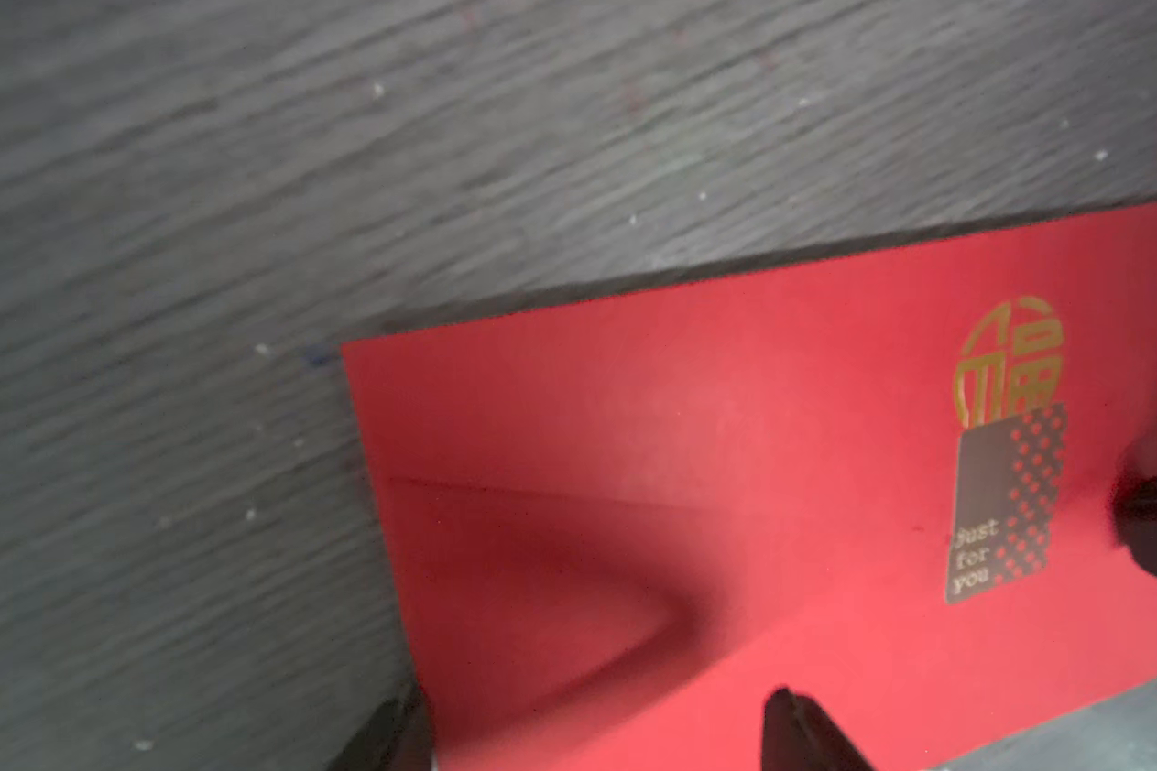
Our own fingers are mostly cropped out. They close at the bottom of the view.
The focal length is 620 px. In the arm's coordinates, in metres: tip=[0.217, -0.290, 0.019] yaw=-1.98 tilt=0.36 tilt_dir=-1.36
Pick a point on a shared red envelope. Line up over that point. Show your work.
Shared red envelope: at (719, 490)
Going straight down, the gripper lands at: (569, 704)
Error right in the image ≈ 0.026 m
Error up in the image ≈ 0.034 m
Image right, in the arm's axes = (cos(yaw), sin(yaw)) = (cos(-1.98), sin(-1.98)) = (-0.398, -0.917)
Image up, in the arm's axes = (-sin(yaw), cos(yaw)) = (0.917, -0.398)
Move = error right × image right + error up × image up = 0.026 × (-0.398, -0.917) + 0.034 × (0.917, -0.398) = (0.021, -0.037) m
Target = tip + move = (0.217, -0.290) + (0.021, -0.037) = (0.238, -0.327) m
Distance to move = √(0.021² + (-0.037)²) = 0.043 m
Lined up to begin with (within 0.02 m)? 0.043 ≥ 0.02, so no
